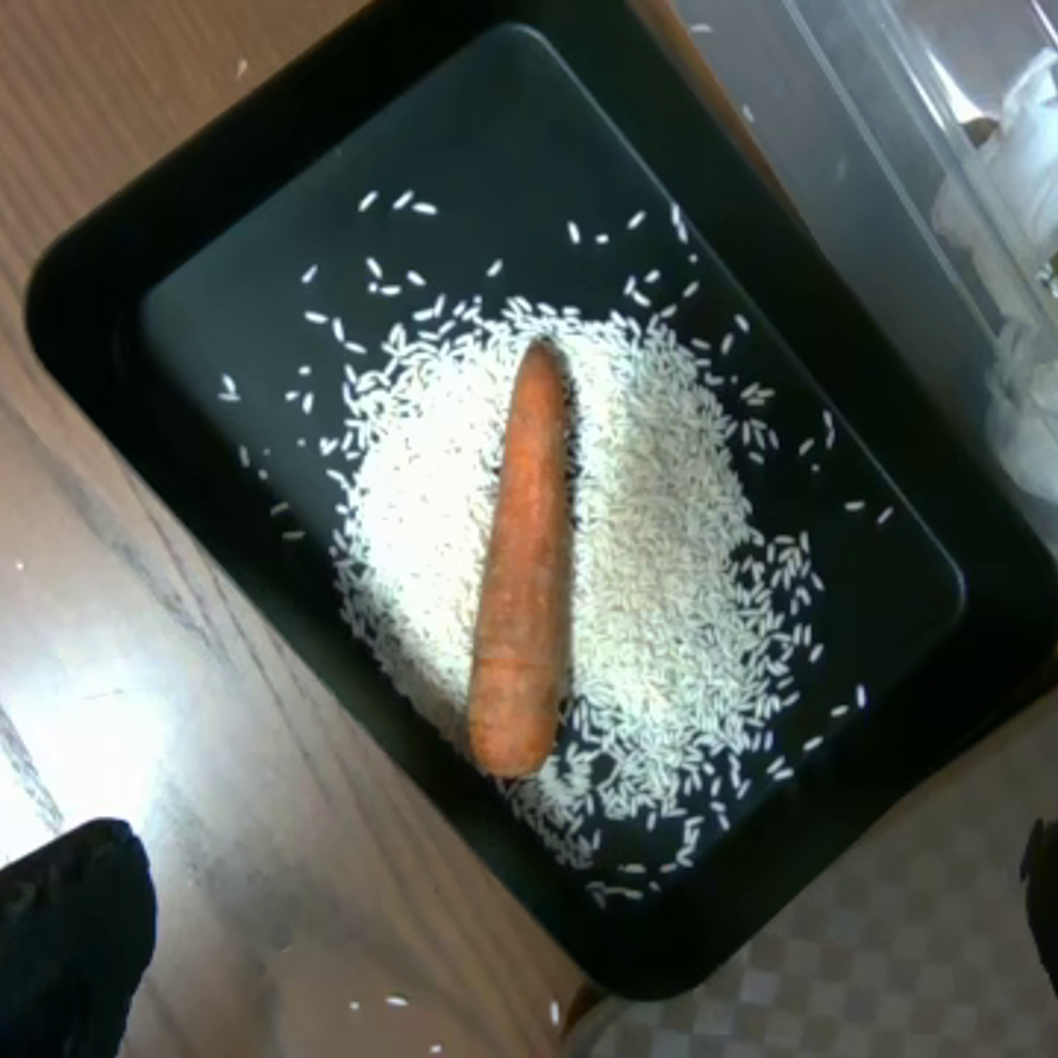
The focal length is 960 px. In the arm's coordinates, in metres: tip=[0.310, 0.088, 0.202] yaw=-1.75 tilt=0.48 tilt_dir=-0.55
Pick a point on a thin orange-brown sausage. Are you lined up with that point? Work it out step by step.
Thin orange-brown sausage: pixel (521, 650)
Spot straight below the gripper: (458, 631)
Offset right in the image ≈ 0.018 m
Offset up in the image ≈ -0.004 m
Image right, in the arm's axes = (cos(yaw), sin(yaw)) = (cos(-1.75), sin(-1.75)) = (-0.178, -0.984)
Image up, in the arm's axes = (-sin(yaw), cos(yaw)) = (0.984, -0.178)
Move = offset right × image right + offset up × image up = 0.018 × (-0.178, -0.984) + (-0.004) × (0.984, -0.178) = (-0.007, -0.017) m
New position = tip + move = (0.310, 0.088) + (-0.007, -0.017) = (0.303, 0.071) m
Length of the move = √((-0.007)² + (-0.017)²) = 0.018 m
Lined up (within 0.02 m)? 0.018 < 0.02, so yes
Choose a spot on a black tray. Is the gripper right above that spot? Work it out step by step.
Black tray: pixel (506, 104)
Spot straight below the gripper: (458, 631)
Offset right in the image ≈ 0.015 m
Offset up in the image ≈ 0.166 m
Image right, in the arm's axes = (cos(yaw), sin(yaw)) = (cos(-1.75), sin(-1.75)) = (-0.178, -0.984)
Image up, in the arm's axes = (-sin(yaw), cos(yaw)) = (0.984, -0.178)
Move = offset right × image right + offset up × image up = 0.015 × (-0.178, -0.984) + 0.166 × (0.984, -0.178) = (0.161, -0.044) m
New position = tip + move = (0.310, 0.088) + (0.161, -0.044) = (0.471, 0.044) m
Length of the move = √(0.161² + (-0.044)²) = 0.167 m
Lined up (within 0.02 m)? 0.167 ≥ 0.02, so no
